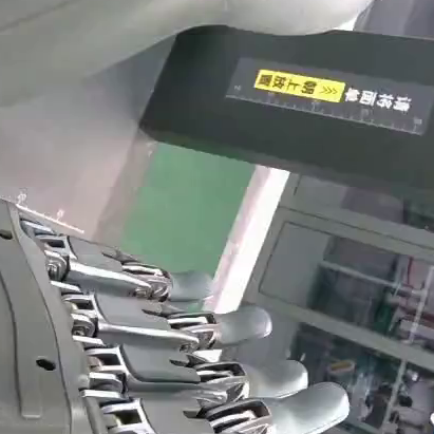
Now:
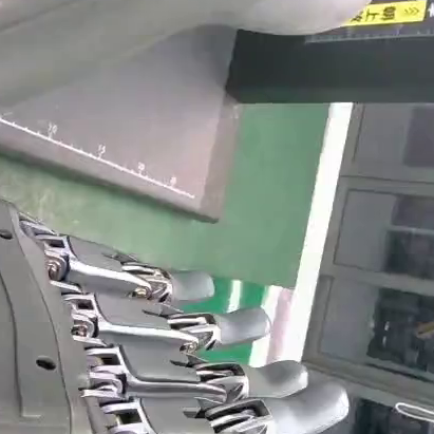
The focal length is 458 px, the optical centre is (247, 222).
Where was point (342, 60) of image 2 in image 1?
[257, 123]
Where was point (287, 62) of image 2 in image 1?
[205, 113]
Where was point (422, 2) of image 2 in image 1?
[341, 85]
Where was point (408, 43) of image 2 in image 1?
[322, 121]
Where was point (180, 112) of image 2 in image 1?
[80, 145]
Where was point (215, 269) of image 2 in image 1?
hidden
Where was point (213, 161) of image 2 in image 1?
[115, 197]
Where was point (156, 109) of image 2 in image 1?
[51, 140]
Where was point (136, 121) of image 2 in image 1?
[24, 151]
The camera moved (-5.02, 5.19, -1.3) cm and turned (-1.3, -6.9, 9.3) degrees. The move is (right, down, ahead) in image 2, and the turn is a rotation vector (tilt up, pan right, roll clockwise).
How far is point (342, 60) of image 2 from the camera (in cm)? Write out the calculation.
In image 1: (257, 123)
Lens distortion: small
Without the rotation = (257, 123) rotated by (1.3, 6.9, -9.3) degrees = (295, 106)
Shift in x = 295 - 342 = -47 px
Pixels from centre = 295 - 247 = 48 px
Depth = (focal length · move right - pixels from centre · move ahead) / shift = (458 · (-5.02) - 48 · (-1.3)) / (-47) = (-2299.16 - (-62.4)) / (-47) = -2236.76 / (-47) = 47.6 cm
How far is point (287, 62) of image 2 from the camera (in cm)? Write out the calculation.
In image 1: (205, 113)
Lens distortion: small
Without the rotation = (205, 113) rotated by (1.3, 6.9, -9.3) degrees = (242, 106)
Shift in x = 242 - 287 = -45 px
Pixels from centre = 242 - 247 = -5 px
Depth = (focal length · move right - pixels from centre · move ahead) / shift = (458 · (-5.02) - (-5) · (-1.3)) / (-45) = (-2299.16 - 6.5) / (-45) = -2305.66 / (-45) = 51.2 cm
